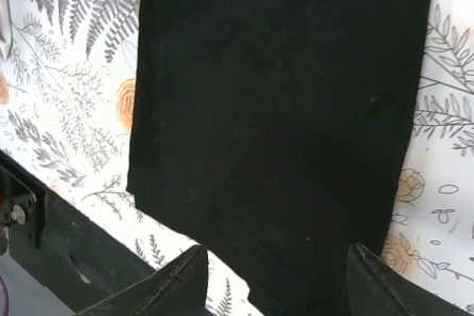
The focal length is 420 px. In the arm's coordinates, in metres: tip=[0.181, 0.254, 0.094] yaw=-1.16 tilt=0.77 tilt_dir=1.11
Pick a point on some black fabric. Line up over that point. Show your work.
Black fabric: pixel (282, 47)
Going straight down, the gripper lands at: (357, 201)
Offset right in the image ~ -0.044 m
Offset up in the image ~ 0.072 m
Image right, in the arm's axes = (cos(yaw), sin(yaw)) = (cos(-1.16), sin(-1.16)) = (0.399, -0.917)
Image up, in the arm's axes = (-sin(yaw), cos(yaw)) = (0.917, 0.399)
Move = offset right * image right + offset up * image up = -0.044 * (0.399, -0.917) + 0.072 * (0.917, 0.399) = (0.048, 0.069) m
New position = tip + move = (0.181, 0.254) + (0.048, 0.069) = (0.229, 0.323) m
Distance to move = sqrt(0.048**2 + 0.069**2) = 0.084 m
Lined up before moving (within 0.02 m)? 0.084 >= 0.02, so no
